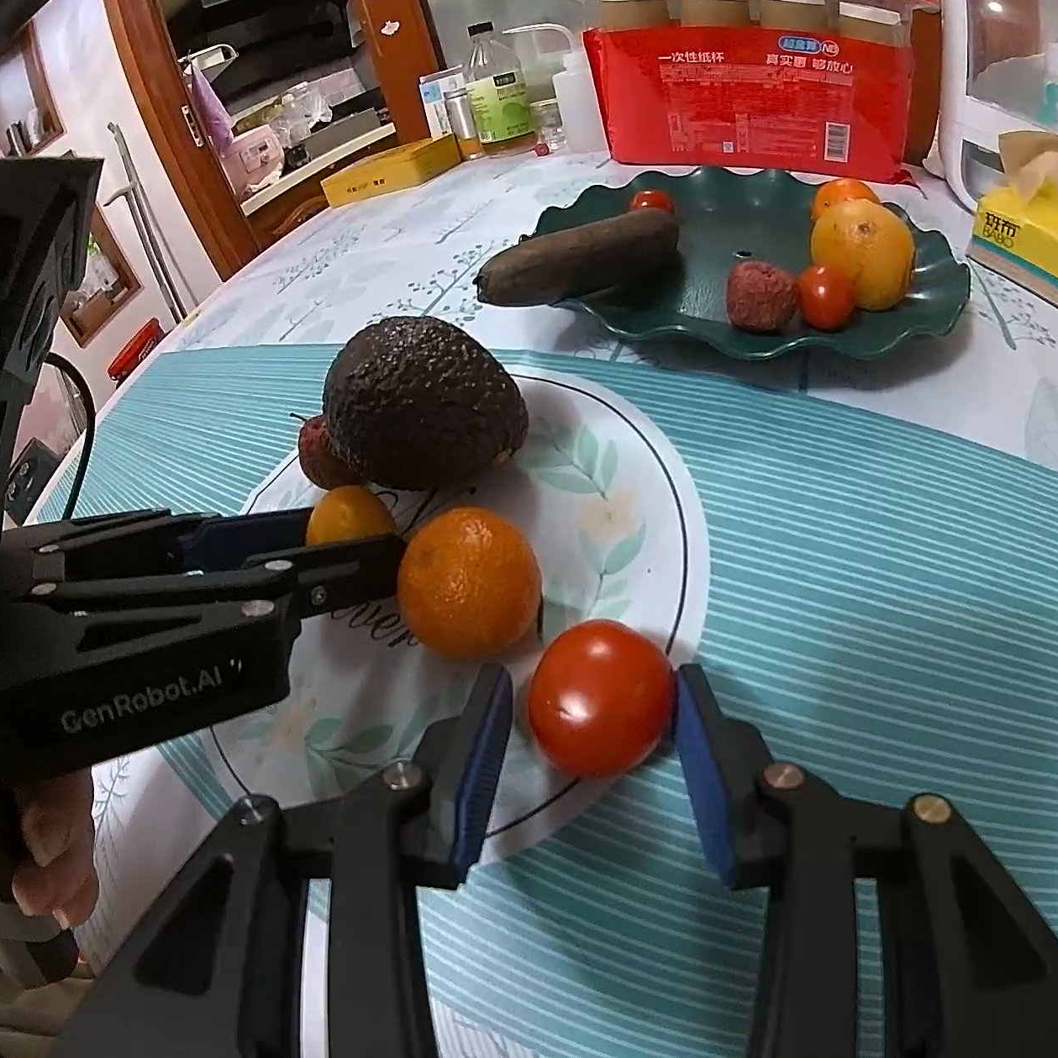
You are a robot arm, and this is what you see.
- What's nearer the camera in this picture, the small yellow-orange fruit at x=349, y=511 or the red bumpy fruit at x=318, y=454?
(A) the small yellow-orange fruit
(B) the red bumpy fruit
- A
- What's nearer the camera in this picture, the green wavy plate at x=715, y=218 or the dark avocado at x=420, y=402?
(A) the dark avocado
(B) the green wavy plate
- A
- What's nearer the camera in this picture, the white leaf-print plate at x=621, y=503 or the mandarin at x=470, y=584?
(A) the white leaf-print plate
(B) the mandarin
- B
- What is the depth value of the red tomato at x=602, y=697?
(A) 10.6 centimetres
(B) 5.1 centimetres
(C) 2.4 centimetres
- A
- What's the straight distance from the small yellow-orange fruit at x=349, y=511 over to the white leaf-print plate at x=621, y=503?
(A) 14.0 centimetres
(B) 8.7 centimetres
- B
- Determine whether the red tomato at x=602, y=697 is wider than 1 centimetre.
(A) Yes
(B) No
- A
